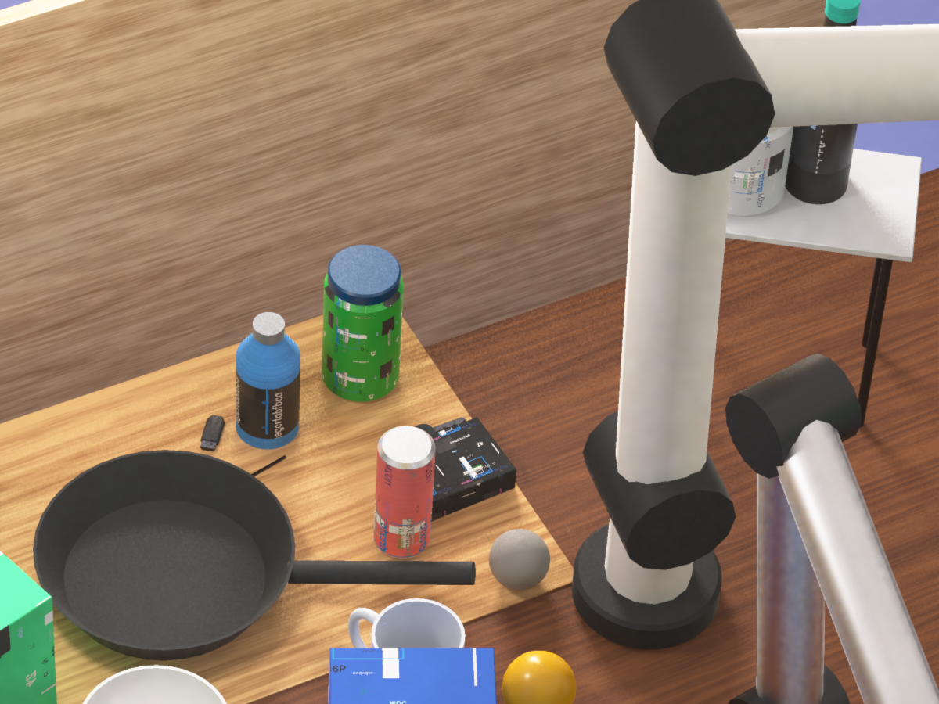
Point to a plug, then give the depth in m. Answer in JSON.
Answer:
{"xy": [212, 432], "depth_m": 3.823}

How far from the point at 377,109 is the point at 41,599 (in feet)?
2.766

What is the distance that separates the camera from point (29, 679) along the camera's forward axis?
11.563 feet

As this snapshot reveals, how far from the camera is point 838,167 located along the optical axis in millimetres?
3700

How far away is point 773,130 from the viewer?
3.639m

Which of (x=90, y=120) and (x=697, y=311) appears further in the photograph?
(x=90, y=120)

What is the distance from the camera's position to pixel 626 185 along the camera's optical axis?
14.443 ft

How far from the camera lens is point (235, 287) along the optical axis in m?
4.204

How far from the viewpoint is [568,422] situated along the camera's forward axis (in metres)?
3.865

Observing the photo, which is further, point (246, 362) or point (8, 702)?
point (246, 362)

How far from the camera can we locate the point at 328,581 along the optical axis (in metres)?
3.662

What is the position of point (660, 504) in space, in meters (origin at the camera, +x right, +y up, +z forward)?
(0.169, -0.135, 3.534)

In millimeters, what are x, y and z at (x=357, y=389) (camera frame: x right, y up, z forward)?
(-108, -36, 3848)

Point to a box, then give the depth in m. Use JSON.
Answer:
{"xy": [468, 468], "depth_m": 3.780}

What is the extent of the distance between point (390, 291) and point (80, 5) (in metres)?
0.404

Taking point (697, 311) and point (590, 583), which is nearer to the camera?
point (697, 311)

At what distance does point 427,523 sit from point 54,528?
1.132 ft

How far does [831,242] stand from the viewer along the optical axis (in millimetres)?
3697

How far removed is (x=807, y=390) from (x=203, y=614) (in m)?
0.701
